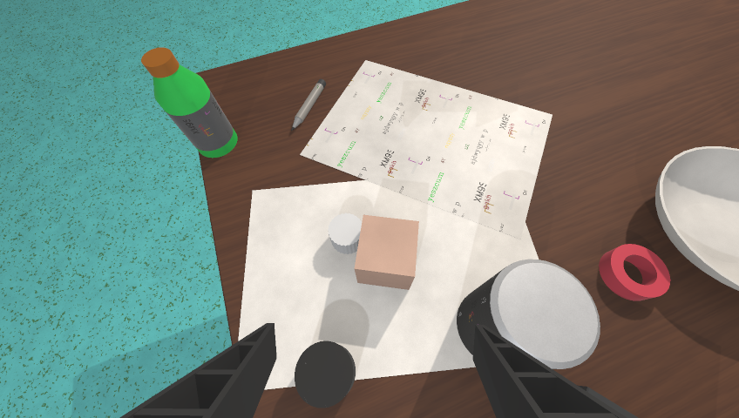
Operator: Give me the direct distance from the can located at (534, 313) to the cap located at (345, 232). Give it in inches.
Robot: 7.4 inches.
Operator: Give me the direct distance from the bottle located at (189, 104) to the cylinder located at (324, 374). Give it in inches.
Robot: 12.3 inches.
Operator: Give me the direct distance from the marker located at (308, 103) to the block located at (387, 252). Give it in inches.
Robot: 10.6 inches.
Operator: Give me the direct distance from the spot at (229, 151) to the spot at (524, 178). Give it in inches.
Robot: 15.5 inches.
